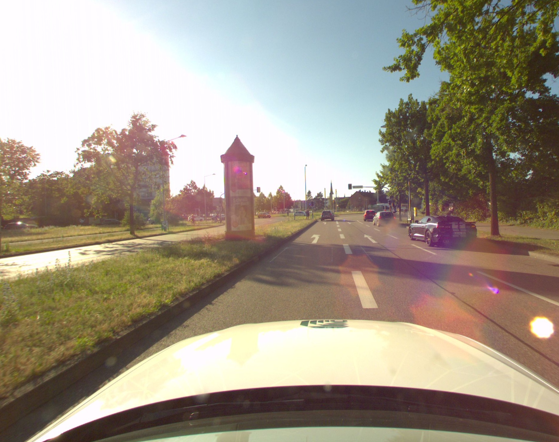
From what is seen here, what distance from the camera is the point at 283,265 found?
8.56 meters

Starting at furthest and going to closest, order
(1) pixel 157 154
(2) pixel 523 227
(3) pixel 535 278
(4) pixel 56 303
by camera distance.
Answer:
(1) pixel 157 154, (2) pixel 523 227, (3) pixel 535 278, (4) pixel 56 303

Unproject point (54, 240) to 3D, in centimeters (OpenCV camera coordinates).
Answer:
(-1867, 156, 2751)

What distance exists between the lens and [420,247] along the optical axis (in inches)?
443

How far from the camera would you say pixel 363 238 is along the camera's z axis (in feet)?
51.8

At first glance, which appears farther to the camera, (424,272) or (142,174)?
(142,174)

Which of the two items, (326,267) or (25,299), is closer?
(25,299)

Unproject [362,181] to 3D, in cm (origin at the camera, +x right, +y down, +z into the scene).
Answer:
(1474, -669, 4834)

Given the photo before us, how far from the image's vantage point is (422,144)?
67.5 ft

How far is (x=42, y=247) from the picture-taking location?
21.8 metres

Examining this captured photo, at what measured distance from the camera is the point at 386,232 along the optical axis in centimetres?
1956

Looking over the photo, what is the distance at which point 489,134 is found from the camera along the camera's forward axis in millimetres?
11968

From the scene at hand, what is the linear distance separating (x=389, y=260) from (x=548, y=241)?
8.13 metres

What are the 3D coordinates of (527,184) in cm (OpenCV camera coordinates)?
(1840, -267, 1888)

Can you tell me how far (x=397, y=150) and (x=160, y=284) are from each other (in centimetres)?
2324

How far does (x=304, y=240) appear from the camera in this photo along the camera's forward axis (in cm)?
1527

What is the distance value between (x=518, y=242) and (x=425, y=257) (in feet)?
17.8

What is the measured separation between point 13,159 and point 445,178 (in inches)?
3282

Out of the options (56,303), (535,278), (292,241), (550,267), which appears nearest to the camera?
(56,303)

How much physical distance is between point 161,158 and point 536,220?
30.4 metres

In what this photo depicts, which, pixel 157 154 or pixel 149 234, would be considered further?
pixel 149 234

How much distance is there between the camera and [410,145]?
21136mm

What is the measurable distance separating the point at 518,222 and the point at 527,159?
9257 mm
